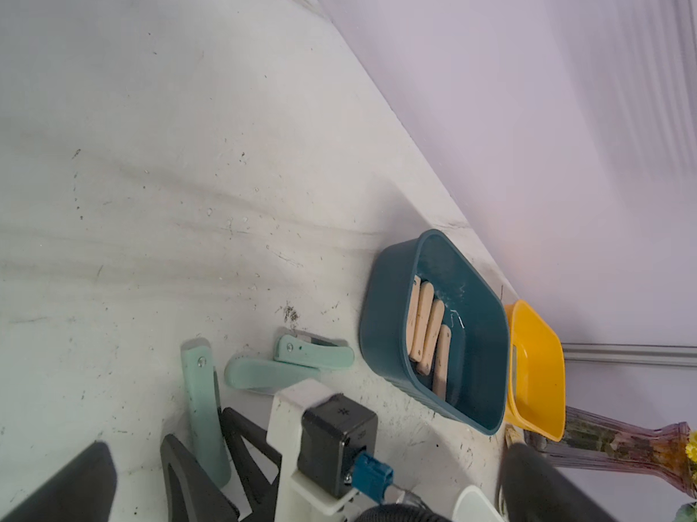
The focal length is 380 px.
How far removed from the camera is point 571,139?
511 millimetres

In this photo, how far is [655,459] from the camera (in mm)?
627

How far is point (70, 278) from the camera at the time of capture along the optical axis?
22.0cm

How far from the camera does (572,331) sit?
88.4cm

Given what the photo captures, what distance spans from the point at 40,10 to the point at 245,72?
0.505 feet

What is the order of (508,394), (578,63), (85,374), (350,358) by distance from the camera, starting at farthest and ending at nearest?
(508,394) → (578,63) → (350,358) → (85,374)

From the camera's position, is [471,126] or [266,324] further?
[471,126]

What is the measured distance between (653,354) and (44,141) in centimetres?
103.0

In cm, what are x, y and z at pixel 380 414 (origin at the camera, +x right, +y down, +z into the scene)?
(3.2, 15.6, 43.2)

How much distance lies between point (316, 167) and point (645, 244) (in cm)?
53.3

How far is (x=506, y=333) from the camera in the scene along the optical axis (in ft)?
1.80

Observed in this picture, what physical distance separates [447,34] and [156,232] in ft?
1.24

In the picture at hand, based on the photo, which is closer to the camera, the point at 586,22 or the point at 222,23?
the point at 222,23

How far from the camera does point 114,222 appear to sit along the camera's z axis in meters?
0.24

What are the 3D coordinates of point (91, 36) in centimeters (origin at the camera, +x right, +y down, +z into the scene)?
(-17.4, -14.3, 24.1)

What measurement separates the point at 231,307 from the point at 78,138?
153 millimetres

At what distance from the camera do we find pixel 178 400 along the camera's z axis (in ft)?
0.87

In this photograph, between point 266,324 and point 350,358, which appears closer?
point 266,324

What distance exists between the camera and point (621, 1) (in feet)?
1.25

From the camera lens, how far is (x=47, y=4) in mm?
223

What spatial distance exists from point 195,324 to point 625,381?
90.6 centimetres

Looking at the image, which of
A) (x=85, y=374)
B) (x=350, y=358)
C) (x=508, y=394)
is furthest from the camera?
(x=508, y=394)

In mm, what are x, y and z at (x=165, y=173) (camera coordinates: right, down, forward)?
(-136, -61, 273)
